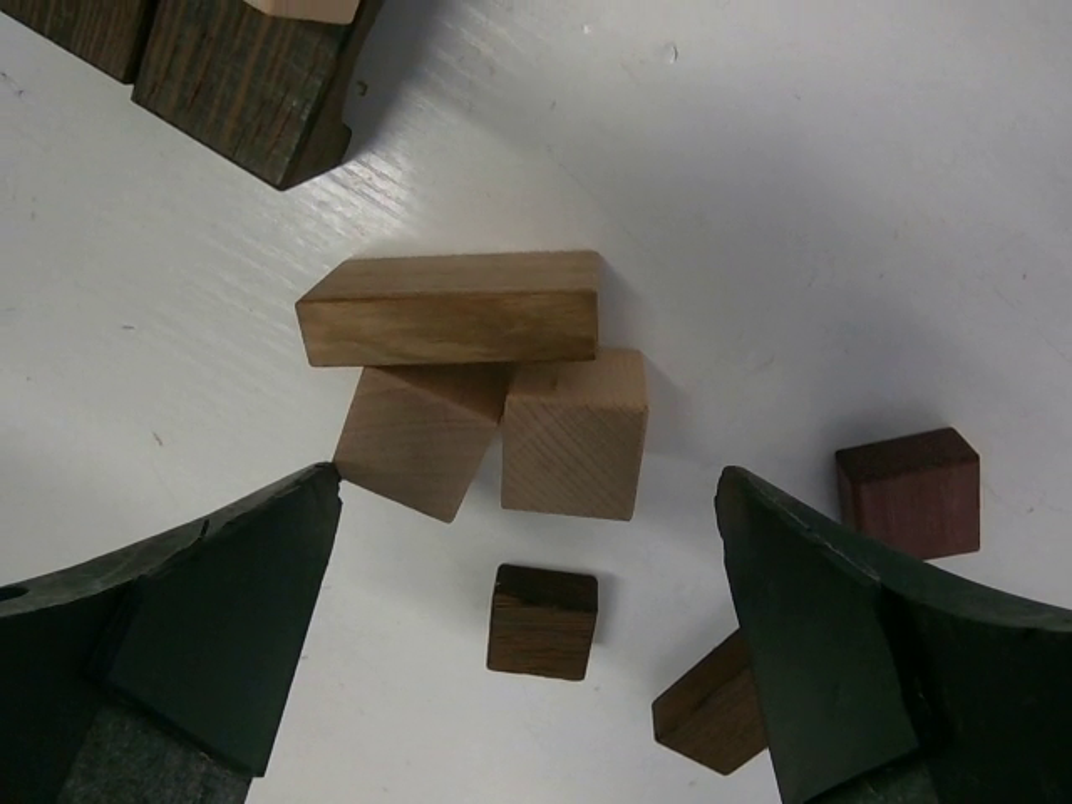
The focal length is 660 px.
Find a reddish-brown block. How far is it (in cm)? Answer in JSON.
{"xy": [709, 721], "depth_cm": 20.1}
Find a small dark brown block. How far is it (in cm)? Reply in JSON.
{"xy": [545, 610], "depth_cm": 18.4}
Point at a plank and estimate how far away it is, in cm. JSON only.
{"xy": [474, 309], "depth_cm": 12.7}
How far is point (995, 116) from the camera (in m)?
0.131
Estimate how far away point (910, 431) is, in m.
0.165
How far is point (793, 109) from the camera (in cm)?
13.3
